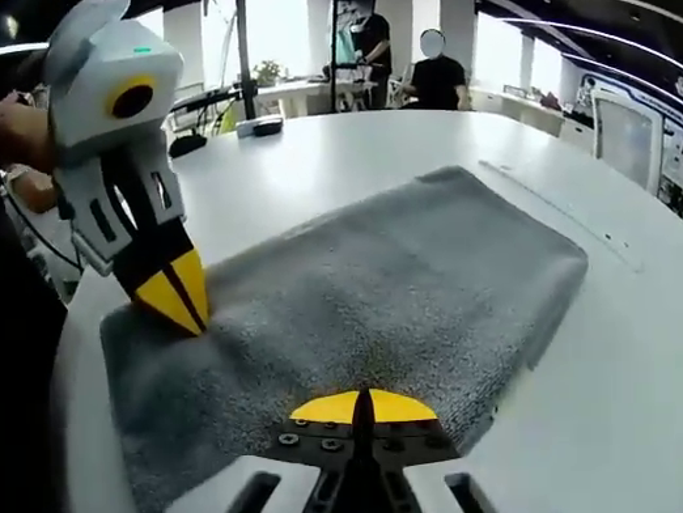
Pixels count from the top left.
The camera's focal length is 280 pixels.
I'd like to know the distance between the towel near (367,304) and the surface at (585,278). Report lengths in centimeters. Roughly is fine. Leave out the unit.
20
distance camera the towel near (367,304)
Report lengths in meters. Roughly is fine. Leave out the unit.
0.16
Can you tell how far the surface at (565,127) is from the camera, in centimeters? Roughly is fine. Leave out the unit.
167
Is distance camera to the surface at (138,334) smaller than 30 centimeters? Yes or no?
yes
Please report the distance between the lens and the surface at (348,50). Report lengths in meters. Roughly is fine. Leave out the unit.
1.45
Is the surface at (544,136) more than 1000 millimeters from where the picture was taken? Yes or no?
no
